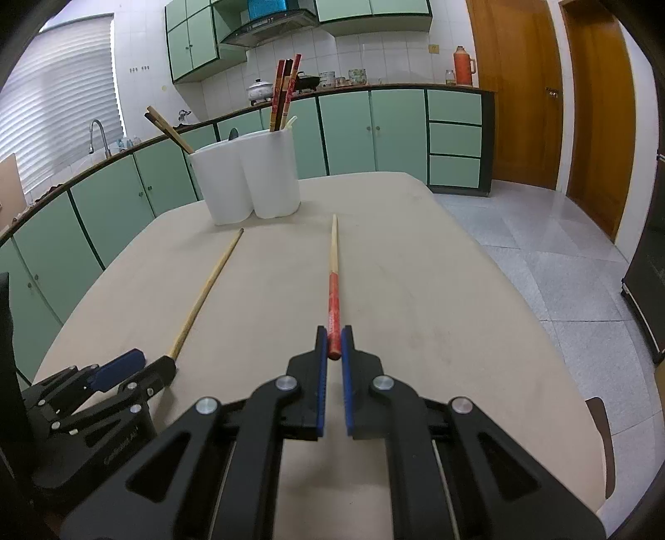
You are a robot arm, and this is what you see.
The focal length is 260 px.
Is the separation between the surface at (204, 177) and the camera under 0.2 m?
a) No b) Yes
a
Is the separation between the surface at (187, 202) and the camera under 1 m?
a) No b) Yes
a
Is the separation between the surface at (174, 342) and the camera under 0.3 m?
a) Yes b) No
a
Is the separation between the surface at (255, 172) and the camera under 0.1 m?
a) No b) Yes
a
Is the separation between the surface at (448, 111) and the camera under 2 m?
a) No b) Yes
b
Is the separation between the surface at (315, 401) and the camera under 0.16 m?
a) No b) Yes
b
